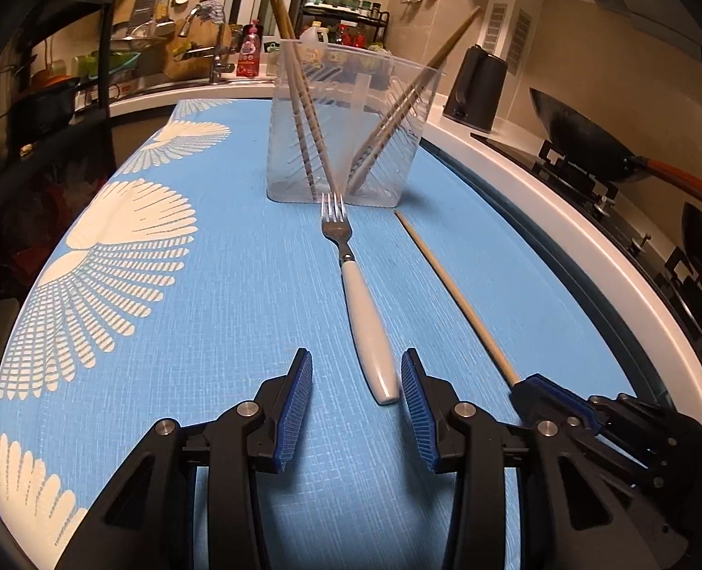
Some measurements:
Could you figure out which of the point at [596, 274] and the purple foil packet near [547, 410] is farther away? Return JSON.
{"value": null}

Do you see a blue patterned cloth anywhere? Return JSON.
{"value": true}

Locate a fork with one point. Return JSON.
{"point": [357, 306]}

